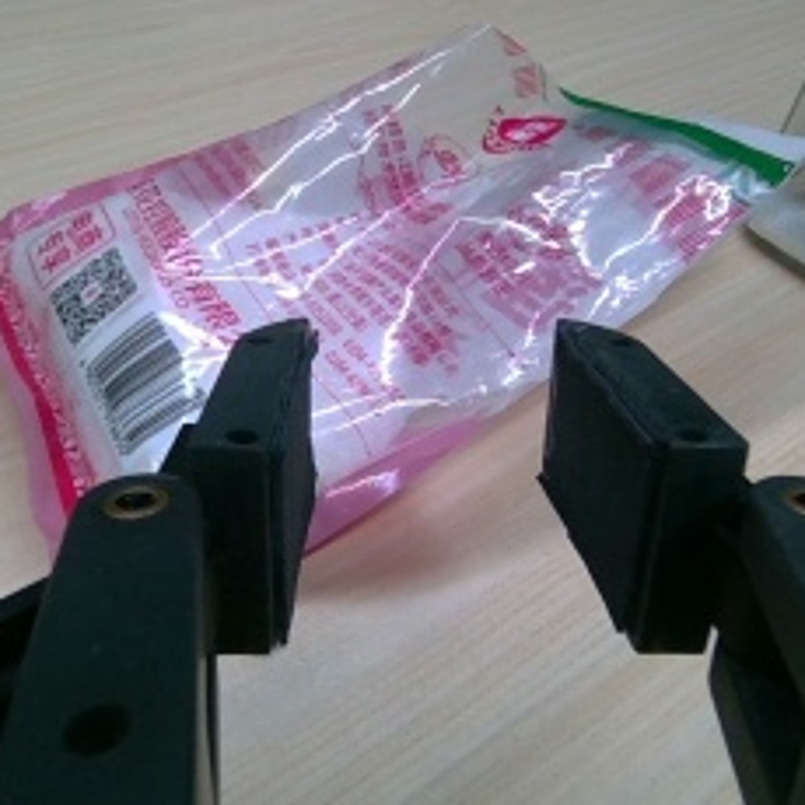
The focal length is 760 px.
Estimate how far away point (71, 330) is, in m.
0.183
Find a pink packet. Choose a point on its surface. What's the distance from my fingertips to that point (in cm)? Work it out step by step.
Where the fingertips would meet: at (448, 399), depth: about 11.2 cm
Pink packet: at (341, 281), depth: about 19.3 cm
Ahead = object depth - fingertip depth = 19.3 - 11.2 = 8.1 cm
Right of the fingertips: about -2.0 cm
Down from the fingertips: about -2.8 cm
Straight-line distance = sqrt(ahead^2 + right^2 + down^2) = sqrt(8.1^2 + (-2.0)^2 + (-2.8)^2) = 8.8 cm
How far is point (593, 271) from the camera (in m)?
0.192
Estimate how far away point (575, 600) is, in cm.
17.8
